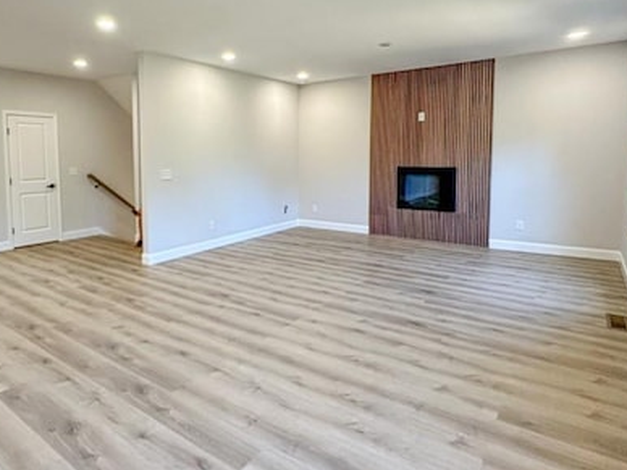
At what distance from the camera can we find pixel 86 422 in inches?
88.1

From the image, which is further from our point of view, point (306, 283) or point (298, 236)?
point (298, 236)

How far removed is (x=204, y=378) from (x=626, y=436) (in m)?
2.20

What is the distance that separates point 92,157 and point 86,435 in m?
6.02

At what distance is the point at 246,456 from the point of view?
6.97 ft

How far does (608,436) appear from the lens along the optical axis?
101 inches

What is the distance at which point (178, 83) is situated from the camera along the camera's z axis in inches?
218

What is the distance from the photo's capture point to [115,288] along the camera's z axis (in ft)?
14.5

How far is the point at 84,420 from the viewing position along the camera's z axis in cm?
225

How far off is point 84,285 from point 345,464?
11.7 feet

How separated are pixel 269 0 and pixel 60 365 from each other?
330 centimetres

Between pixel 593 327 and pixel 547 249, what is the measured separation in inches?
112

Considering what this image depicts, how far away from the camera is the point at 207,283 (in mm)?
4712

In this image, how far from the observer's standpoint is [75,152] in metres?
6.68

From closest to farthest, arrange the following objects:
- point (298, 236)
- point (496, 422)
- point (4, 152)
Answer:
point (496, 422), point (4, 152), point (298, 236)

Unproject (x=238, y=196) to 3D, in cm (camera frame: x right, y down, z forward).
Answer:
(-128, -66, 694)

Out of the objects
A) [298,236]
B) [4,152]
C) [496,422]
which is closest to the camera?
[496,422]

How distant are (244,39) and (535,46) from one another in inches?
147

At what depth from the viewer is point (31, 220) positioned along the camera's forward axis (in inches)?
244

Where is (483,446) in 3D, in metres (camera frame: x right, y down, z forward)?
(0.76, 0.98, 2.38)

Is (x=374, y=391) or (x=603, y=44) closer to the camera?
(x=374, y=391)

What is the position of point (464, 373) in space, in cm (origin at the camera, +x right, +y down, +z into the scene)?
(90, 85, 308)

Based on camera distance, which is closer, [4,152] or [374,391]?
[374,391]
